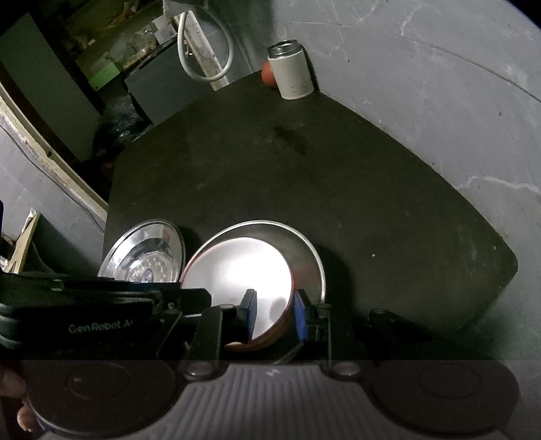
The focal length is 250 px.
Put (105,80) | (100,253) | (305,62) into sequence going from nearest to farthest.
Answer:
(305,62) → (100,253) → (105,80)

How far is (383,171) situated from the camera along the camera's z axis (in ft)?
0.903

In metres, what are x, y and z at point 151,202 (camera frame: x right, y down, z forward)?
(-0.216, -0.058, 0.398)

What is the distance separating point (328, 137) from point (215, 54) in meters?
0.685

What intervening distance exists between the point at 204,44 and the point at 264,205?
0.766m

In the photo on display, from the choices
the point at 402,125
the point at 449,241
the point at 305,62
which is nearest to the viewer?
the point at 449,241

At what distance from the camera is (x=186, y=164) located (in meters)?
0.422

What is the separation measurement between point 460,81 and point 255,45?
636mm

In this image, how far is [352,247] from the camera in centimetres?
23.8

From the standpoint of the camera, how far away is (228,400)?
1.75 inches

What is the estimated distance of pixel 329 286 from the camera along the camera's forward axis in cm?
22.5

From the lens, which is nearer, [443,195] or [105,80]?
[443,195]

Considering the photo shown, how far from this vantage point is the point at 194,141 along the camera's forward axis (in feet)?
1.511

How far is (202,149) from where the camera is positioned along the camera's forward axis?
0.430m

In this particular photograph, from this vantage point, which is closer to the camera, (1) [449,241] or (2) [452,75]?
(2) [452,75]

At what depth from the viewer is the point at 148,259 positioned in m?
0.306

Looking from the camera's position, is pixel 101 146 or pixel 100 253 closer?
pixel 100 253

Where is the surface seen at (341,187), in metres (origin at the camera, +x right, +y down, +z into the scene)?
(0.078, -0.057, 0.283)

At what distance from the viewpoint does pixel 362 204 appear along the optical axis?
261mm

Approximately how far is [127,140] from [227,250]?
1817mm

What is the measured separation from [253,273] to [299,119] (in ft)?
1.003

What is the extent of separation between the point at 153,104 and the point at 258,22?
849mm

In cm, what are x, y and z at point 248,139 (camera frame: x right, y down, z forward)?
(-4.5, -16.1, 39.8)
